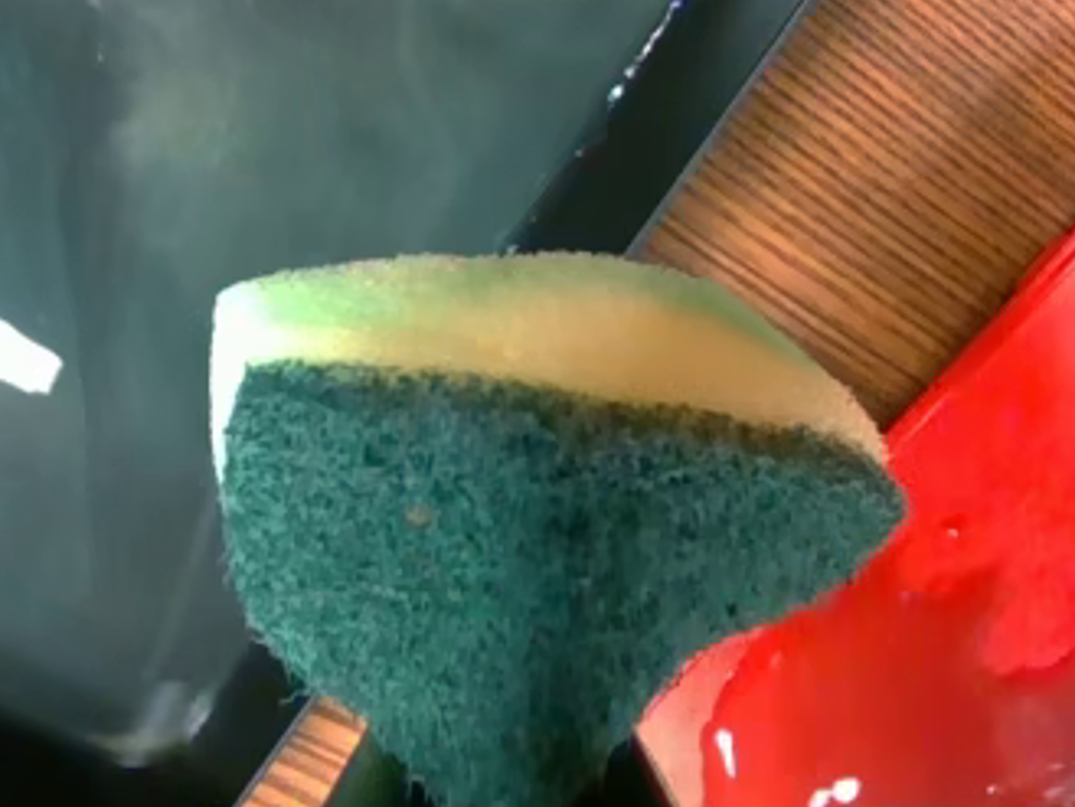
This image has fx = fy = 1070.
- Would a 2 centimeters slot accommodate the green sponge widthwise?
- No
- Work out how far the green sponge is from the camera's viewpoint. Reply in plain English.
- Roughly 6.5 centimeters from the viewpoint.
